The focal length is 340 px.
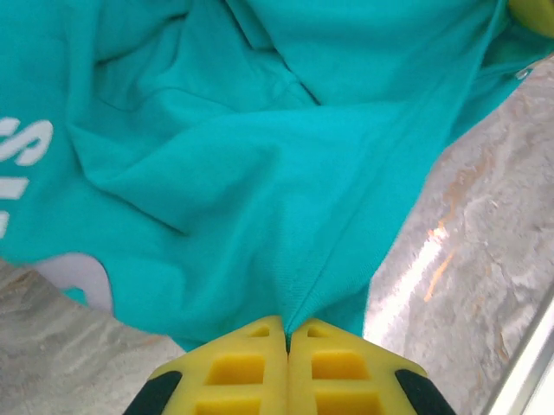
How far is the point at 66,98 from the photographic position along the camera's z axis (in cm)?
18.5

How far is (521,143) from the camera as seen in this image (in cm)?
23.5

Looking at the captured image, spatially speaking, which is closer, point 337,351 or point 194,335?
point 337,351

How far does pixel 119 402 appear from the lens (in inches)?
7.15

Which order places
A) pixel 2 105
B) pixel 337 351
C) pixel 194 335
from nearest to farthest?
1. pixel 337 351
2. pixel 194 335
3. pixel 2 105

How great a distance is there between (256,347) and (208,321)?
0.269 feet

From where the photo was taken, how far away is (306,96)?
19.4 cm

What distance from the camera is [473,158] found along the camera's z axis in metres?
0.23

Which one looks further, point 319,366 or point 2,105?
point 2,105

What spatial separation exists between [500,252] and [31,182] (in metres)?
0.28

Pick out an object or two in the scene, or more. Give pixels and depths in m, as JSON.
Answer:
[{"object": "t-shirt", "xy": [241, 173], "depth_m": 0.154}]

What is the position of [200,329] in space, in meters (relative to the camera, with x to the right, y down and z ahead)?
(-0.036, 0.054, 0.150)

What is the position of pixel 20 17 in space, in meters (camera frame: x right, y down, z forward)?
(-0.139, -0.101, 0.179)

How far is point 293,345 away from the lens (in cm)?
7.3

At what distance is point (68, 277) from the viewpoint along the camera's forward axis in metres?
0.17

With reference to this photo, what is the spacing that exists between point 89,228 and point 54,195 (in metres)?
0.03

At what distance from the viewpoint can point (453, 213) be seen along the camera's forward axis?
0.723 feet

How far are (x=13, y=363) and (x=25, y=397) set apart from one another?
0.02m
